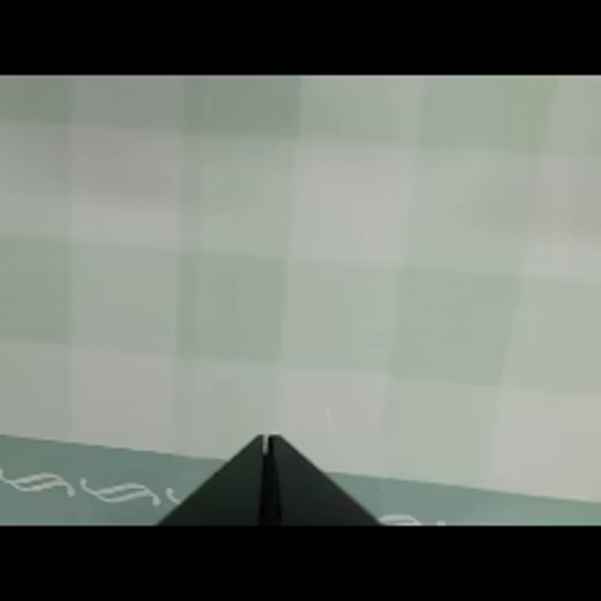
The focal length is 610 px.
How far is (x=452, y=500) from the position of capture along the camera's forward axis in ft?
0.793

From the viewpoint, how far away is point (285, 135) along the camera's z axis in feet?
0.703

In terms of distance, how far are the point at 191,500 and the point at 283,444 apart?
1.98 inches

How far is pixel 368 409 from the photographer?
23.6 cm

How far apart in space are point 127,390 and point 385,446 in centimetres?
10.4

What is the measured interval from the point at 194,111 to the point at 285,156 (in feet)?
0.116

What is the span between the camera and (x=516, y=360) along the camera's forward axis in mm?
226

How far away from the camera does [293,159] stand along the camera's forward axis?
216 millimetres

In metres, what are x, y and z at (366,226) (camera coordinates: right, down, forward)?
(0.038, -0.038, 0.219)

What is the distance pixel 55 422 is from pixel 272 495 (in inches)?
4.50

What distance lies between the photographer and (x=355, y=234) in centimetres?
22.1

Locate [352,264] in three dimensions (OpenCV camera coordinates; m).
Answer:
(0.033, -0.025, 0.223)

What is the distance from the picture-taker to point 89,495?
257 millimetres

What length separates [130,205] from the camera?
225 millimetres

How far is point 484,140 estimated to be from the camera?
0.208m

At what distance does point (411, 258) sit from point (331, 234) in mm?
30

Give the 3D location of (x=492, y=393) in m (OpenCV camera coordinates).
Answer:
(0.086, 0.022, 0.230)

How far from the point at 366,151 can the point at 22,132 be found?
123 millimetres
